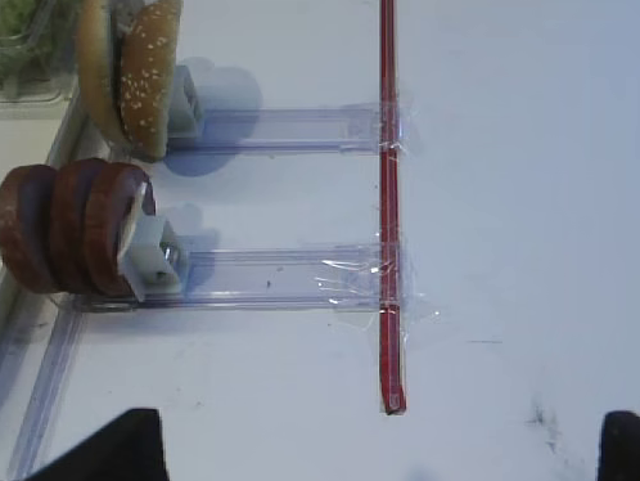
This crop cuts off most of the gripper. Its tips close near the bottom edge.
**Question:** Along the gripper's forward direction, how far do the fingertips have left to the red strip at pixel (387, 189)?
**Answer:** 26.9 centimetres

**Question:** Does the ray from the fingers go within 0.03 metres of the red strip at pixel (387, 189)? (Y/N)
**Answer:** Y

